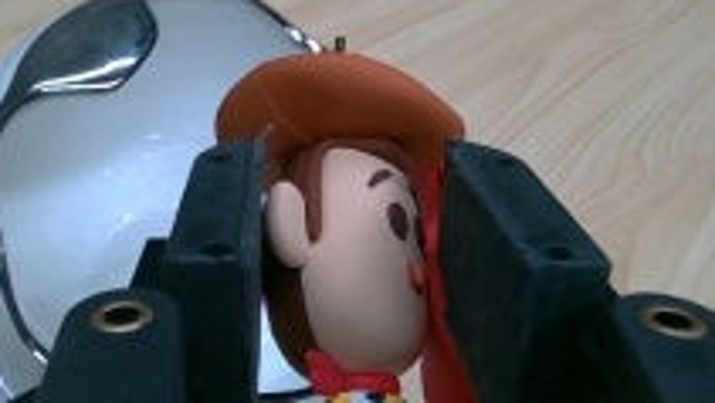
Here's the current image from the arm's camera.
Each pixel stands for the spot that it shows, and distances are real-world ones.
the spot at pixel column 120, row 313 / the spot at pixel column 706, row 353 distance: 53 millimeters
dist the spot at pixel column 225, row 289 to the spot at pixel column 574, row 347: 36 millimeters
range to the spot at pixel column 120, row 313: 70 millimeters
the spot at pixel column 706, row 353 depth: 68 millimeters
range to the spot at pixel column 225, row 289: 75 millimeters
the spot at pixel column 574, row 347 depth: 78 millimeters
